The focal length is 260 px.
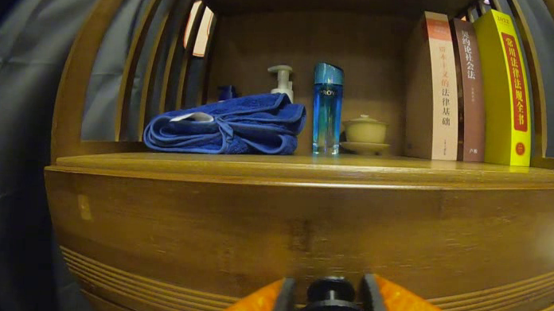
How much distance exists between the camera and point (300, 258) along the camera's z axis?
150 mm

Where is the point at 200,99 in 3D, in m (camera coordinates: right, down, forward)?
(-0.176, -0.147, 0.564)

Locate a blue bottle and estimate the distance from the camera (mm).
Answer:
(327, 109), 480 mm

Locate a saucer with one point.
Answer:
(366, 148)

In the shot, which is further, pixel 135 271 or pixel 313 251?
pixel 135 271

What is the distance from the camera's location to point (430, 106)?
346mm

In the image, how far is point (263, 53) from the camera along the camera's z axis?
564mm

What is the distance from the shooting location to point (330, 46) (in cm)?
53.9

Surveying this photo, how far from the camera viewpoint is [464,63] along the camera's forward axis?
31.5cm

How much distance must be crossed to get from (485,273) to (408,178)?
0.110 meters

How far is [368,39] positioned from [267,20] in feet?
0.816

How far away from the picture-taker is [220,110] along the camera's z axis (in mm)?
328

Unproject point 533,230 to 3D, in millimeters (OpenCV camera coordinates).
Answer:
(195, 62, 118)

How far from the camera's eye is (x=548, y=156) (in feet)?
0.675

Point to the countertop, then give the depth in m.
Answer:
(327, 169), 0.156 m

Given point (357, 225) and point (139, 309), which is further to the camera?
point (139, 309)

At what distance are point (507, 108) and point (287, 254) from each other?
35.9 centimetres

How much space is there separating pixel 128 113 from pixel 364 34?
0.518m

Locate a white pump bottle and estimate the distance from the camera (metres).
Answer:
(282, 80), 0.519 metres

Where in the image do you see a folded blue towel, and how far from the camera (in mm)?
(227, 123), 282 mm

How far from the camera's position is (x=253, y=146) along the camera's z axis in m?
0.298

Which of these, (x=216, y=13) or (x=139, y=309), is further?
(x=216, y=13)
